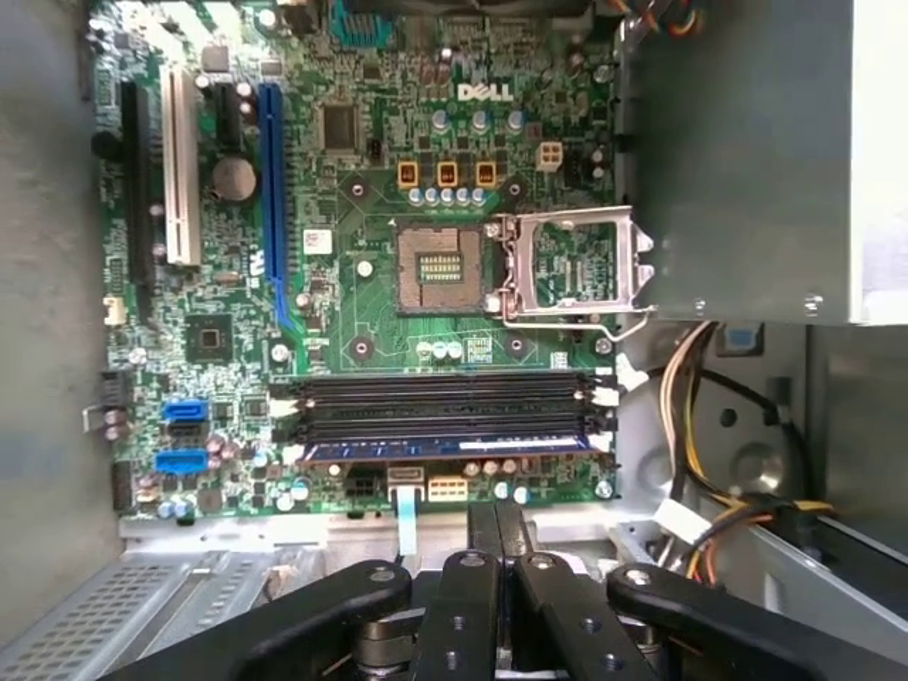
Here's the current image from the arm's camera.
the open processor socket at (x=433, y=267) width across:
40 millimeters
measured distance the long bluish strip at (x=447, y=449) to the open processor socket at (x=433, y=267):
86 millimeters
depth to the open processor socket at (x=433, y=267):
268 millimeters
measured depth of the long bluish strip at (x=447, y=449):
252 millimeters
